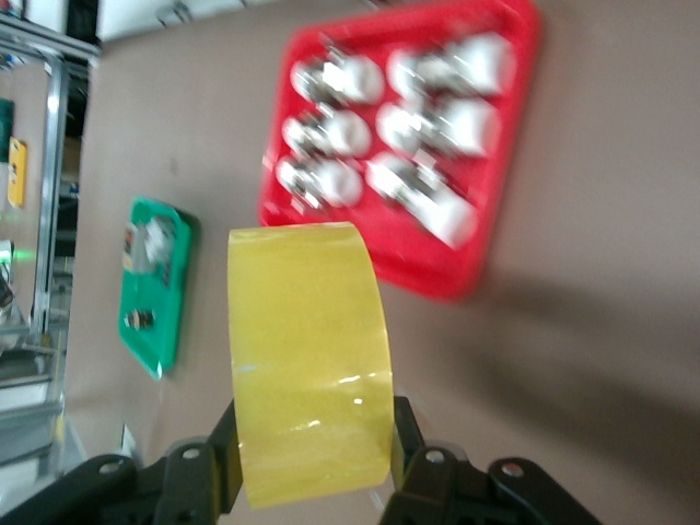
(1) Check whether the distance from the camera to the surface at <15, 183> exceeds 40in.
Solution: yep
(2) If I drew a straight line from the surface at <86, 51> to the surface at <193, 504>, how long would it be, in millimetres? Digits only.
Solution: 1543
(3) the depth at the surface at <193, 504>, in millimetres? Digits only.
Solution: 91
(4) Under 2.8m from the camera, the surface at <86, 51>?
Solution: yep
